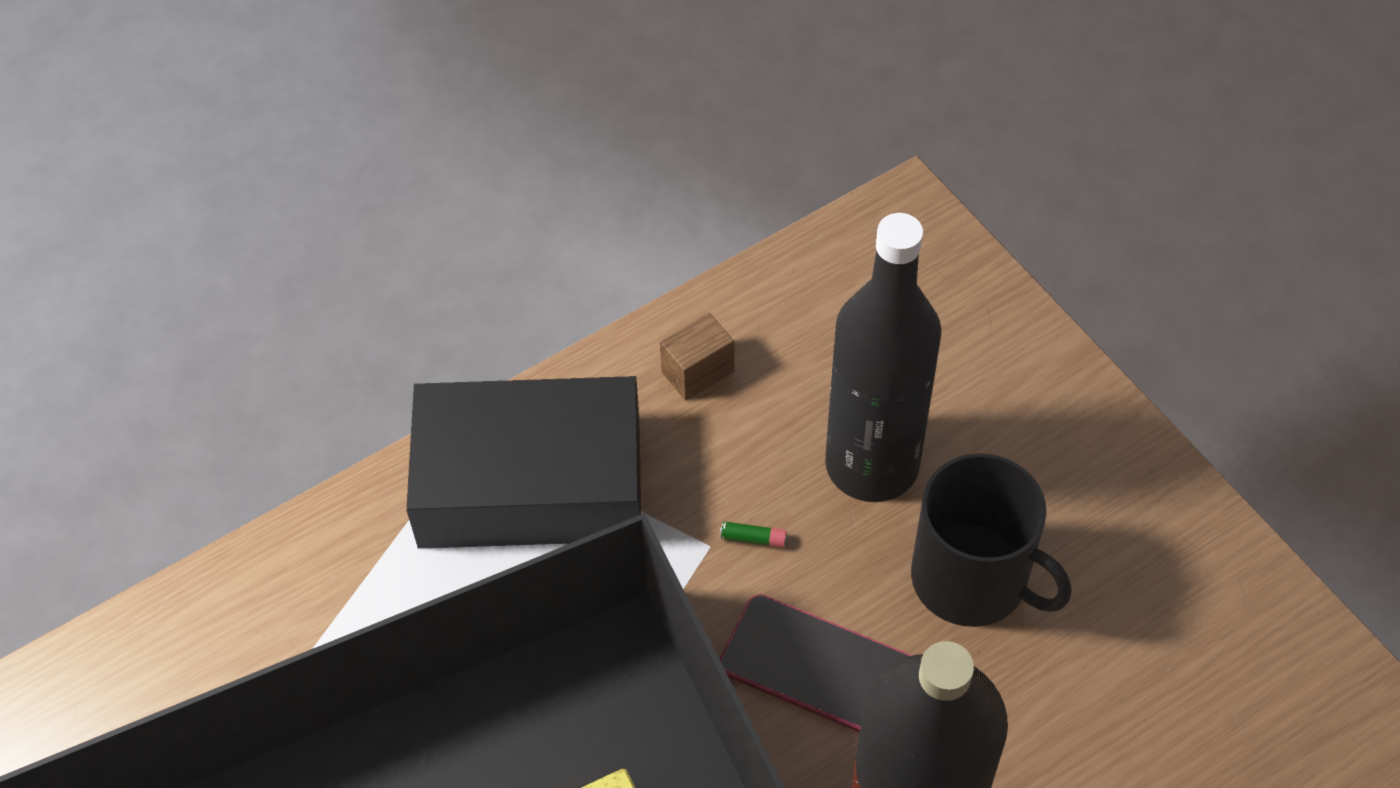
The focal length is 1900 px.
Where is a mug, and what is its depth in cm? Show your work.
Position in the image: (982, 525)
Edges: (965, 455), (999, 620)
Apparent size = √((999 − 965)² + (620 − 455)²) = 168 px
Real size ≈ 13.0 cm
Distance from the camera = focal length × real size / apparent size = 1900 × 13.0 / 168 = 147.0 cm
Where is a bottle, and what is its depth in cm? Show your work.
Position in the image: (931, 724)
Edges: (862, 714), (1006, 714)
Apparent size = 1006 − 862 = 144 px
Real size ≈ 8.6 cm
Distance from the camera = focal length × real size / apparent size = 1900 × 8.6 / 144 = 113.5 cm
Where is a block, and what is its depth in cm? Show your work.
Position in the image: (697, 356)
Edges: (665, 375), (730, 336)
Apparent size = √((730 − 665)² + (375 − 336)²) = 76 px
Real size ≈ 6.3 cm
Distance from the camera = focal length × real size / apparent size = 1900 × 6.3 / 76 = 157.5 cm
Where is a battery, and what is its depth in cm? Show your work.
Position in the image: (753, 534)
Edges: (720, 529), (785, 538)
Apparent size = √((785 − 720)² + (538 − 529)²) = 66 px
Real size ≈ 5.1 cm
Distance from the camera = focal length × real size / apparent size = 1900 × 5.1 / 66 = 146.8 cm
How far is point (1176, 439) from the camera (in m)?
1.529
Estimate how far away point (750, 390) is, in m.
1.561
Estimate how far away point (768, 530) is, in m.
1.474
